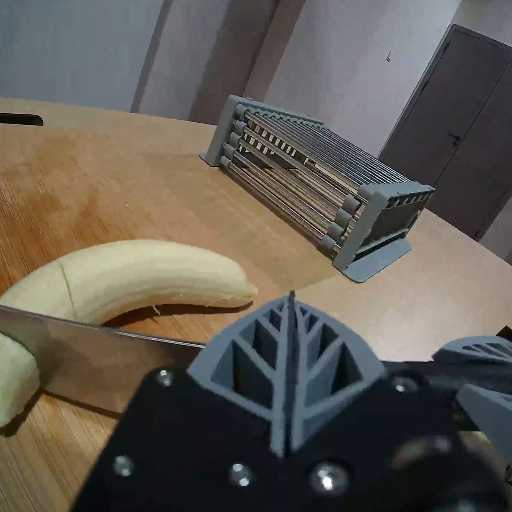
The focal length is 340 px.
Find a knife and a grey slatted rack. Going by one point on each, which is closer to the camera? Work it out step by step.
Knife: pixel (92, 365), depth ≈ 11.1 cm
Grey slatted rack: pixel (348, 201), depth ≈ 33.1 cm
Depths: 11.1 < 33.1
Answer: knife
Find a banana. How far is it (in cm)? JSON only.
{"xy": [99, 283], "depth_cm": 14.0}
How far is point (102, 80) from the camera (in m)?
1.277
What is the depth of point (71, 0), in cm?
102.5
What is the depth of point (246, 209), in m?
0.367
